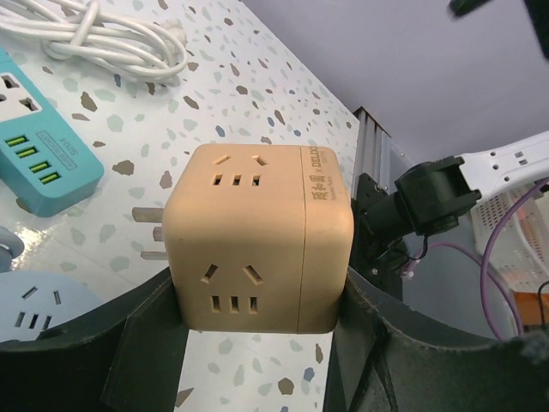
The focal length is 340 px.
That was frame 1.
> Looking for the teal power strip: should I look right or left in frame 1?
left
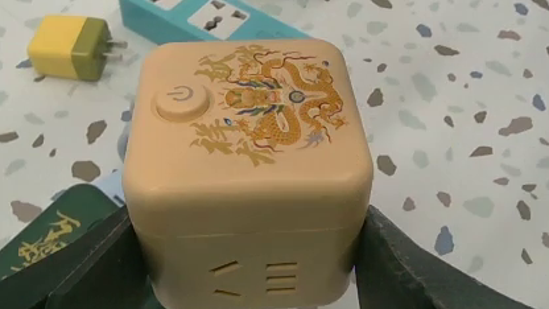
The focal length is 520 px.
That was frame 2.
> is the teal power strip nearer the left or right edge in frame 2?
left
